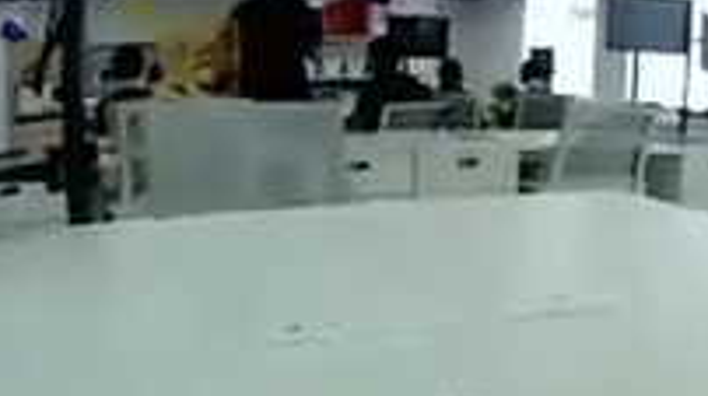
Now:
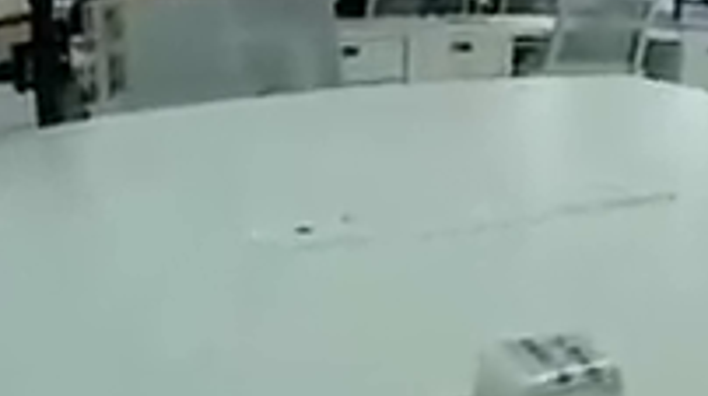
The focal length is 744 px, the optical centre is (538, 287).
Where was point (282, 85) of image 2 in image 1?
[291, 198]
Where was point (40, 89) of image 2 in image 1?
[71, 192]
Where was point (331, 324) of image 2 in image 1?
out of view
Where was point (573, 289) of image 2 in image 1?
[506, 377]
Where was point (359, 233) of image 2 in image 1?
[339, 330]
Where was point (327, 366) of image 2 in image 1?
out of view
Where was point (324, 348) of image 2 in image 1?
out of view
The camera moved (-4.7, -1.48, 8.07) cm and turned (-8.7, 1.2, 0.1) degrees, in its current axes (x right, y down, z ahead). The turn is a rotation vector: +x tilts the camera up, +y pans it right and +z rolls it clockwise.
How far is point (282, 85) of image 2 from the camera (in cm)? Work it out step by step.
Same point in image 1: (291, 198)
Lens distortion: too large to triangulate
Depth by eye ~ 137.1 cm
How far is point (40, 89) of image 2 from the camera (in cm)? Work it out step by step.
Same point in image 1: (71, 192)
Lens distortion: too large to triangulate
Depth by eye ~ 77.5 cm
